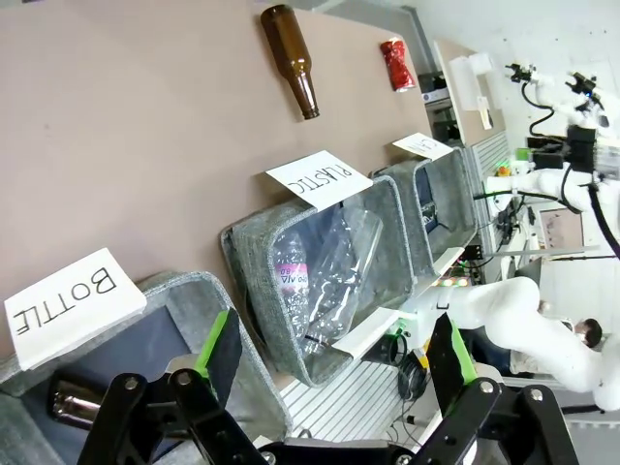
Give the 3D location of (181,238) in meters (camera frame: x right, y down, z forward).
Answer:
(-0.154, 0.001, 0.404)

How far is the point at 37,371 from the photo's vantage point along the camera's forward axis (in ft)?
0.850

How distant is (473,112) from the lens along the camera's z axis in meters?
1.738

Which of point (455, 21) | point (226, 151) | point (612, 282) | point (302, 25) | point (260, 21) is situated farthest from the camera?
point (455, 21)

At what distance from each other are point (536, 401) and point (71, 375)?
390mm

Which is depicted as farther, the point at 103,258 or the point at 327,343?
the point at 327,343

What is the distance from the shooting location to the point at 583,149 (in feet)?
1.621

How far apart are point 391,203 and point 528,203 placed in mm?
2386

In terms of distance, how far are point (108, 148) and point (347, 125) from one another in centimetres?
43.2

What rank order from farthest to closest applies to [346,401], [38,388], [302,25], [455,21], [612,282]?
1. [455,21]
2. [612,282]
3. [346,401]
4. [302,25]
5. [38,388]

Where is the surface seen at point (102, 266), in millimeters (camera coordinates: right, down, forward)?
(-203, 29, 302)

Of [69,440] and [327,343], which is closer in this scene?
[69,440]

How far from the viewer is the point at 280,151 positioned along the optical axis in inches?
20.43

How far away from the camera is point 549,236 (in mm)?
2133

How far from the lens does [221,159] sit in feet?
1.465

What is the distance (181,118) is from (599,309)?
3.621 m

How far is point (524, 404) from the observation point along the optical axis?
83 mm

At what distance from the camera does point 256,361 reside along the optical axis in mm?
344

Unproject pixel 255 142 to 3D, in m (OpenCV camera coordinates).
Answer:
(-0.078, -0.135, 0.487)

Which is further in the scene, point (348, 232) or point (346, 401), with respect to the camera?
point (346, 401)

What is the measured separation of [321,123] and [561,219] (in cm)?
231.3

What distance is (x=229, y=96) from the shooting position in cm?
45.6

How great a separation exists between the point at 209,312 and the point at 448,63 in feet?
5.701
